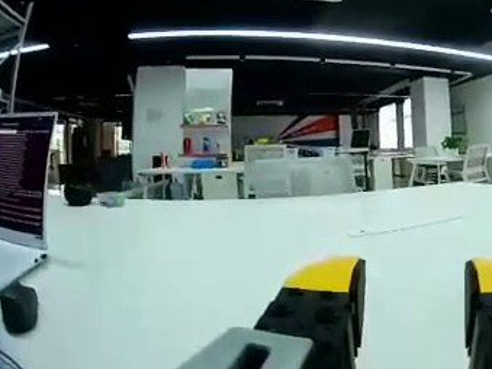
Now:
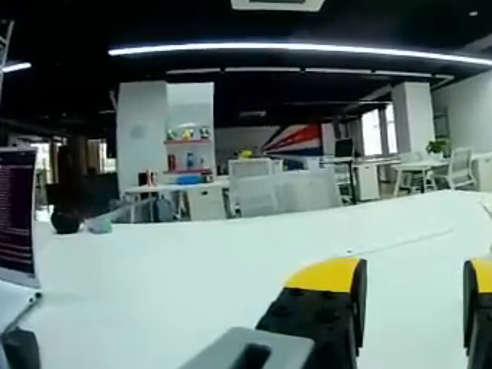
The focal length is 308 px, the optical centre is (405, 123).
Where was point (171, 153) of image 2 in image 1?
[187, 136]
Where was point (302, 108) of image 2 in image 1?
[320, 98]
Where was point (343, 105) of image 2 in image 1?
[361, 97]
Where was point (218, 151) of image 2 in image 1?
[234, 138]
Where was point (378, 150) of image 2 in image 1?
[393, 144]
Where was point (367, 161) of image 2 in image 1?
[383, 154]
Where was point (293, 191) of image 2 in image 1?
[308, 178]
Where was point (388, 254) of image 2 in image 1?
[398, 237]
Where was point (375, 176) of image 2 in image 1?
[389, 169]
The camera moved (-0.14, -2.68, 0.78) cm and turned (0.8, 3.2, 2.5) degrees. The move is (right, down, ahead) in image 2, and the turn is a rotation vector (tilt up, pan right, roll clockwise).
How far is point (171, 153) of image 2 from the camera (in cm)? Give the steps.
In image 1: (187, 136)
Lens distortion: too large to triangulate
Estimated depth ≈ 306.6 cm
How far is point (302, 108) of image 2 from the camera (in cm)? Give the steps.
In image 1: (320, 98)
Lens distortion: small
Without the rotation = (320, 98) rotated by (-0.8, -3.2, -2.5) degrees = (300, 106)
Parallax in x = 300 - 302 = -2 px, too small to triangulate
Estimated depth ≈ 564.2 cm
